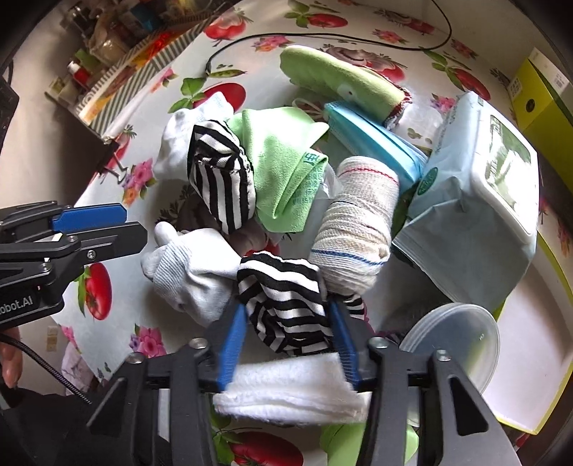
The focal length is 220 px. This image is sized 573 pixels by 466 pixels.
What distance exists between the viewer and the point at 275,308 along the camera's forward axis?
10.8 cm

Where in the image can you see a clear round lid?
[455, 344]

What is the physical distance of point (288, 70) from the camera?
147mm

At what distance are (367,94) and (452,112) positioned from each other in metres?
0.082

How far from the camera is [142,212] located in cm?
18.5

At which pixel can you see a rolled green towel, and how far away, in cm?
[333,77], 13.0 cm

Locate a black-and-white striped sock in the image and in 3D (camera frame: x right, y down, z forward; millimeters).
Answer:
(287,305), at (0, 30, 106)

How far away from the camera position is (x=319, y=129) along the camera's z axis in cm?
13.2

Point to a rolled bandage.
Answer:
(358, 222)

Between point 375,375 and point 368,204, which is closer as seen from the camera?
point 375,375

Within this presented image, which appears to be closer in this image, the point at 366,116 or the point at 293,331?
the point at 293,331

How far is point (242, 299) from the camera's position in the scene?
10.9 centimetres

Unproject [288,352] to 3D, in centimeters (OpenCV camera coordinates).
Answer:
(0.2, 7.2, 13.2)

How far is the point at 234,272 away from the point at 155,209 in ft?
0.412

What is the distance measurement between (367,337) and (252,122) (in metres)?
0.143

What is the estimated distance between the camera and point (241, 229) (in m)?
0.164

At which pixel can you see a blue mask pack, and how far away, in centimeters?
(372, 140), 12.6 centimeters

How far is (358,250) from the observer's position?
4.17 inches

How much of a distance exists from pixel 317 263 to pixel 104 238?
113mm

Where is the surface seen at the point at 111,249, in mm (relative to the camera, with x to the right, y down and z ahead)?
(-89, 3, 87)

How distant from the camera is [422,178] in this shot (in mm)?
128

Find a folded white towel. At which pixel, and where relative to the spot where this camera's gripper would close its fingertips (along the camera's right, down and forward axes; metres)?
[287, 389], offset (-0.001, 0.044, -0.026)

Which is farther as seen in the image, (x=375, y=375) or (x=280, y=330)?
(x=280, y=330)
